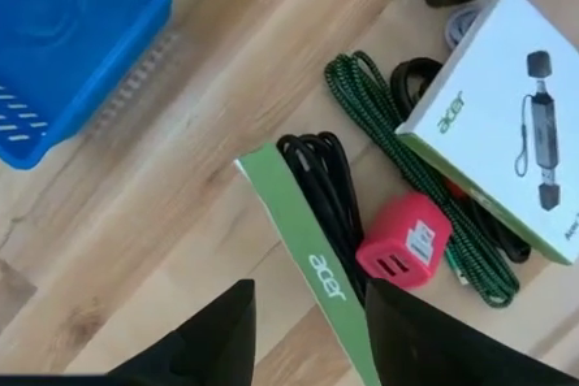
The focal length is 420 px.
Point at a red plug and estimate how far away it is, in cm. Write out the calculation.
Location: (406, 242)
Opposite edges: (372, 222), (443, 258)
Apparent size = √((443 - 372)² + (258 - 222)²) = 80 px
Real size ≈ 4.1 cm
Distance from the camera = focal length × real size / apparent size = 420 × 4.1 / 80 = 21.5 cm
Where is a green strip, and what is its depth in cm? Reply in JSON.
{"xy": [316, 276], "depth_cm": 16.6}
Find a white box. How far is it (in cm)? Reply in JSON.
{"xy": [525, 111], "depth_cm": 20.0}
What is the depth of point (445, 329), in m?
0.075
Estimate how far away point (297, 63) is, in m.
0.235
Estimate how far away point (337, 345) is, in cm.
26.5
